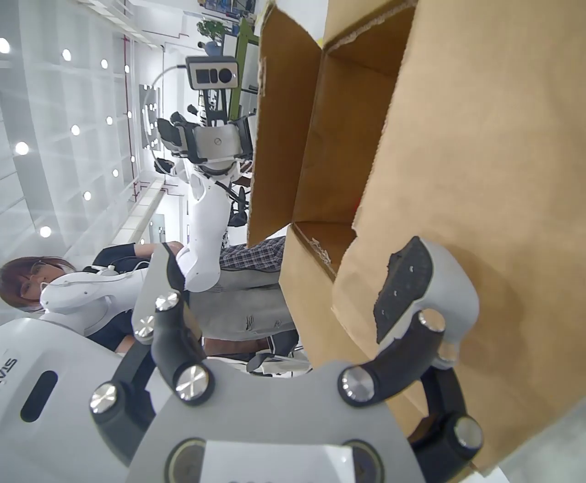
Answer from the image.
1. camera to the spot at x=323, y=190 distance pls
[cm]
33.2
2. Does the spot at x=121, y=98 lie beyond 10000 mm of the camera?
no
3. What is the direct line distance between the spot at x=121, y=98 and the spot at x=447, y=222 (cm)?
875.4
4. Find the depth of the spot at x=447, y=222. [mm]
109
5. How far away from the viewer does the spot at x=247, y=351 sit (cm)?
125.0
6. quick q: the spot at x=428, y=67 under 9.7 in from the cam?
yes
